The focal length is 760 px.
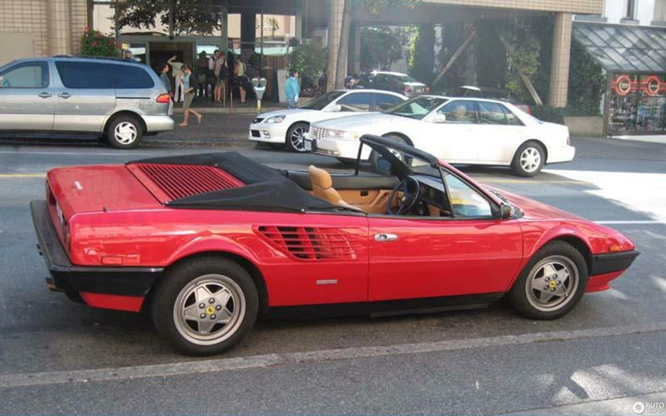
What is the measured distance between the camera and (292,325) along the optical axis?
559 centimetres

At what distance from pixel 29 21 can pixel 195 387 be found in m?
18.5

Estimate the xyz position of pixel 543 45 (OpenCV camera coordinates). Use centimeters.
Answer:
(747, -577, 2678)

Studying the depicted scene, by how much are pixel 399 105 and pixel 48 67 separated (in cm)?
682

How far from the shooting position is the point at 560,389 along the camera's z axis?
468 centimetres

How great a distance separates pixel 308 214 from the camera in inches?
199

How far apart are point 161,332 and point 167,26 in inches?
848

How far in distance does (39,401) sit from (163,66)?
22.0 m

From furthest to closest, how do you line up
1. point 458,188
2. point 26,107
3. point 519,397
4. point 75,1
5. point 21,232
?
1. point 75,1
2. point 26,107
3. point 21,232
4. point 458,188
5. point 519,397

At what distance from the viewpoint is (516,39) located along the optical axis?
2739 centimetres

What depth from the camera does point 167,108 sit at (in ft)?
50.7

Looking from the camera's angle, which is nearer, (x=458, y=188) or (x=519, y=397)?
(x=519, y=397)

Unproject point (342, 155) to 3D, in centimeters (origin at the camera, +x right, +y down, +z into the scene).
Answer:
(16, -91, 1312)

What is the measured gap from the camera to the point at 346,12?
63.0ft

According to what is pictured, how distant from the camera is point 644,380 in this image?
4902mm

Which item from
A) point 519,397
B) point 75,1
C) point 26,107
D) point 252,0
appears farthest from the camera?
point 252,0

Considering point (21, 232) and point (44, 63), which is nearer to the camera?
point (21, 232)

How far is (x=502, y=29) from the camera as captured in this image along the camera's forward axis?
27.9 m

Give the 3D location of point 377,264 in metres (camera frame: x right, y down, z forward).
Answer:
(0.31, 0.39, 5.20)

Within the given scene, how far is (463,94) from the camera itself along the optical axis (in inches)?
901

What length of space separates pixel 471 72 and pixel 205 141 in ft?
55.0

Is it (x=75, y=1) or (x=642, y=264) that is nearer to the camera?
(x=642, y=264)

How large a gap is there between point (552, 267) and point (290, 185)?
2.23 metres
